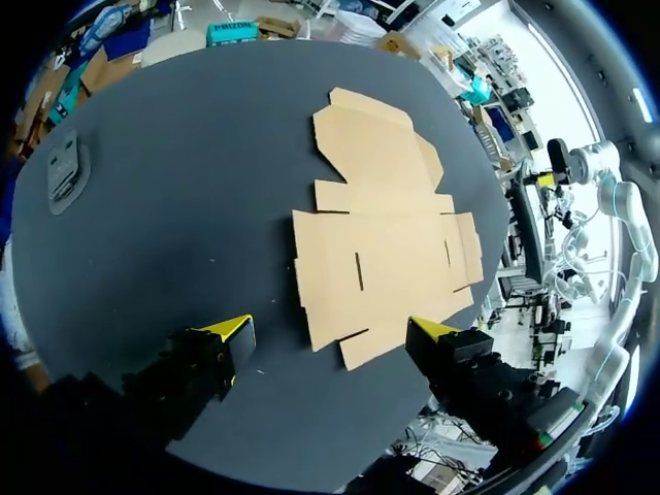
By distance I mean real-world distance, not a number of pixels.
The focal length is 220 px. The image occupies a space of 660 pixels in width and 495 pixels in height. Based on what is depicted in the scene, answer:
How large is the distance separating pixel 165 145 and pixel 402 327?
361mm

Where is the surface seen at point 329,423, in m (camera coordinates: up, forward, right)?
(-0.214, 0.191, -0.003)

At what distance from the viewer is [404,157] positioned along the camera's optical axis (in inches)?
12.98

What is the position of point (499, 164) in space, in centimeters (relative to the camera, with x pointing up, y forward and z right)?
(52.9, 108.8, 114.2)

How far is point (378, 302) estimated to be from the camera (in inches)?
9.90

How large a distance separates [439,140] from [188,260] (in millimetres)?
515

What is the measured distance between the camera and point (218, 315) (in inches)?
6.74

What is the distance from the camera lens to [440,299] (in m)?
0.309

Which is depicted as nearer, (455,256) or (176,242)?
(176,242)

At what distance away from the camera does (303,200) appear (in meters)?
0.233

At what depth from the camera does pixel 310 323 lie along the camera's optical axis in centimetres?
19.5

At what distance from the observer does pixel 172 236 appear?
0.163 meters

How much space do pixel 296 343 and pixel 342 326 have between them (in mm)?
54

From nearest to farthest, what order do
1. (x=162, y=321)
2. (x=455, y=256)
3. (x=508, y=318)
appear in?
1. (x=162, y=321)
2. (x=455, y=256)
3. (x=508, y=318)

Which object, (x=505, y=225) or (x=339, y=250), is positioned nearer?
(x=339, y=250)

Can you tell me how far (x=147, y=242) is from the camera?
15.0cm

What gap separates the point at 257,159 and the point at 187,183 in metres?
0.080

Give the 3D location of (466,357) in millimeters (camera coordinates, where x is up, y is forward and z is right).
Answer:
(-44, 63, 52)

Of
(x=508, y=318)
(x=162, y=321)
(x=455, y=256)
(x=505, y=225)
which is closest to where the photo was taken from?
(x=162, y=321)

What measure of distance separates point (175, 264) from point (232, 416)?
0.160 m

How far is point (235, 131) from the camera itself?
0.209 metres

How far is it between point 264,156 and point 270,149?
0.013 metres
